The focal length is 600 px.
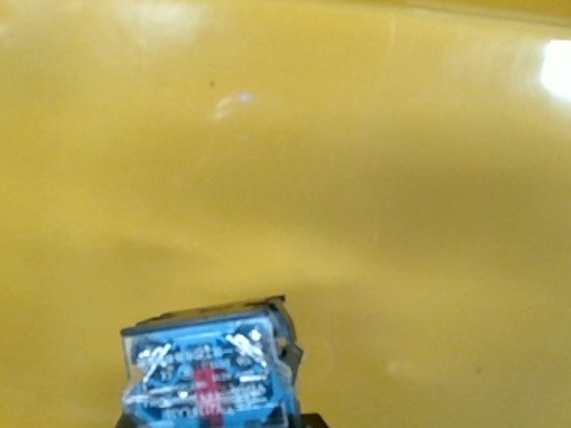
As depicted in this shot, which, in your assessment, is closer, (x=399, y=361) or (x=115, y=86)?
(x=115, y=86)

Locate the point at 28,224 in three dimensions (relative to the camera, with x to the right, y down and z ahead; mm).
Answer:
(-78, 3, 180)

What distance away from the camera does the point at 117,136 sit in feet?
0.572

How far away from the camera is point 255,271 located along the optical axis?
0.185 meters

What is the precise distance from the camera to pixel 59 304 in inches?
7.31

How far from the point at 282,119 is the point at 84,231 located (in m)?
0.068

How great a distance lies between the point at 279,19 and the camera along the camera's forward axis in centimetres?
16.9

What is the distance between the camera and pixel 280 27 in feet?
0.555

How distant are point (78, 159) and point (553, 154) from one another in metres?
0.140

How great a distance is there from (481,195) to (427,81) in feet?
0.125

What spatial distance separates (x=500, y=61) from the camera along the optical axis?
0.567ft

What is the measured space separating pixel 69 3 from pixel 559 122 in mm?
144

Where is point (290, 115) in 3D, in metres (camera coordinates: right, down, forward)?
(0.001, -0.028, 0.175)

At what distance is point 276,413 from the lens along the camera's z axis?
0.423ft

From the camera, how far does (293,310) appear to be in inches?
7.42

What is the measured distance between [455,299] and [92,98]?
125 mm

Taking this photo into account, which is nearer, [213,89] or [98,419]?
[213,89]

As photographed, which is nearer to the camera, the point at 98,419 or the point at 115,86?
the point at 115,86

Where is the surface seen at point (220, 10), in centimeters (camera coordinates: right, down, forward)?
(-1.8, -5.7, 16.8)

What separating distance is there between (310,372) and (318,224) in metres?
0.049

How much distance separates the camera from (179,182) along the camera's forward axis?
0.178m
